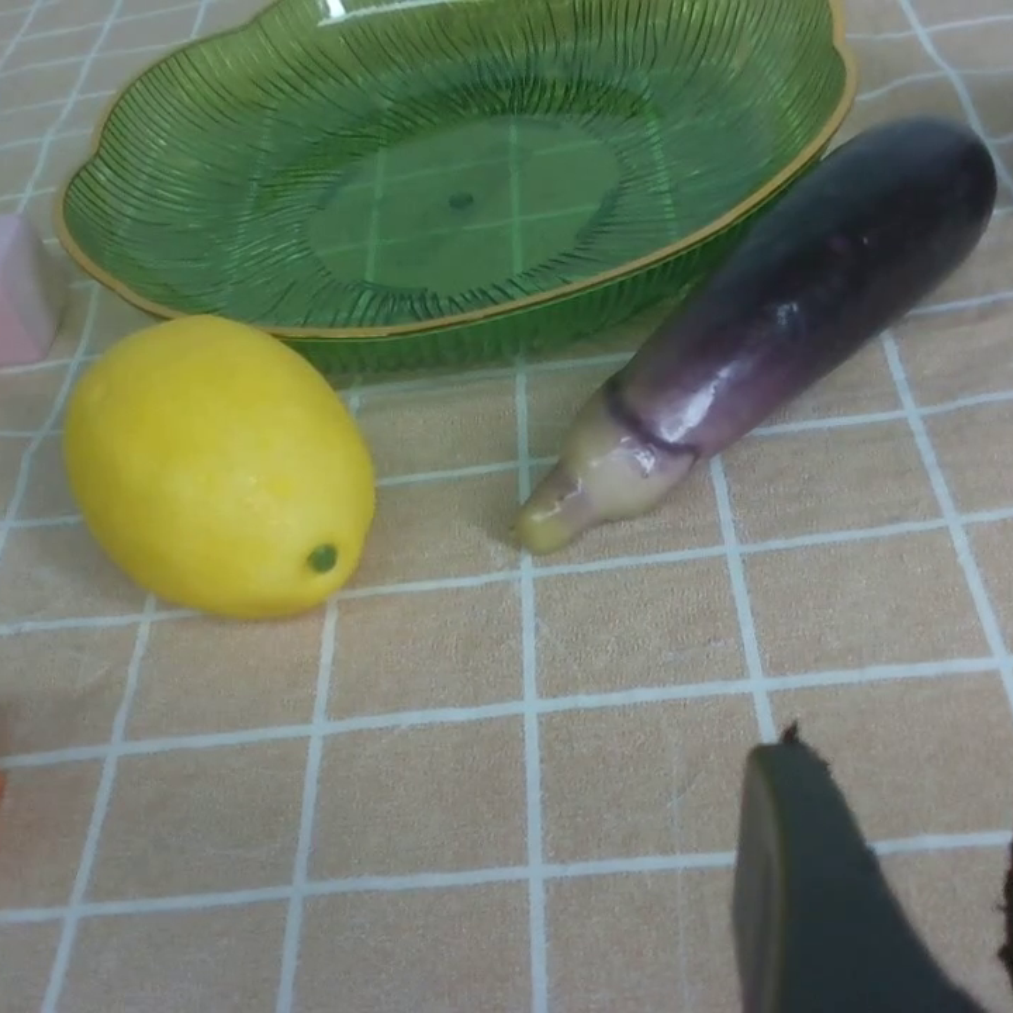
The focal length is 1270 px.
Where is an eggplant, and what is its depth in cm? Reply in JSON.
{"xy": [804, 303], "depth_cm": 29.9}
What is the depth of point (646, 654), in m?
0.280
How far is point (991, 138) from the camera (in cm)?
39.2
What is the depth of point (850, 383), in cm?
32.7
